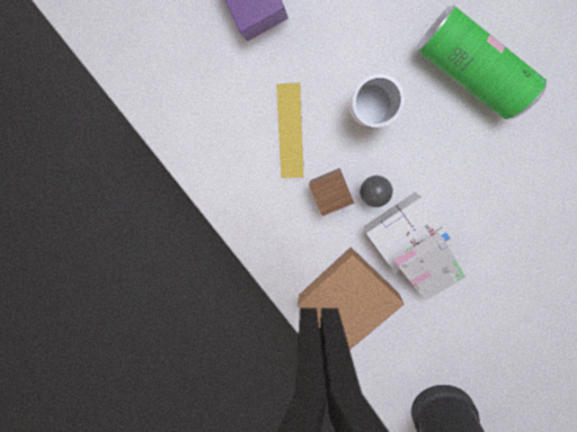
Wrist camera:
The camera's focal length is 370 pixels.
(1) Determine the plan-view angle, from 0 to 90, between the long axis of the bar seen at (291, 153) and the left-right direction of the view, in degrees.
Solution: 87°.
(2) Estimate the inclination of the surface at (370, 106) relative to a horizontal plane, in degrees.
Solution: 0°.
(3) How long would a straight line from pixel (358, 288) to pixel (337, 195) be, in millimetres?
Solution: 124 mm.
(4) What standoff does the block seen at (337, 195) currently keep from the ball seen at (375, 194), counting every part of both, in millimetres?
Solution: 10 mm.
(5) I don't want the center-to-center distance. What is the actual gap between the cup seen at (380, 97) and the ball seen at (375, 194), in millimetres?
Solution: 58 mm.
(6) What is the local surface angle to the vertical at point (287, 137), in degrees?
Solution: 90°.
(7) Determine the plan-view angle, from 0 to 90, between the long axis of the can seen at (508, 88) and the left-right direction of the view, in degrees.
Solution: 36°.
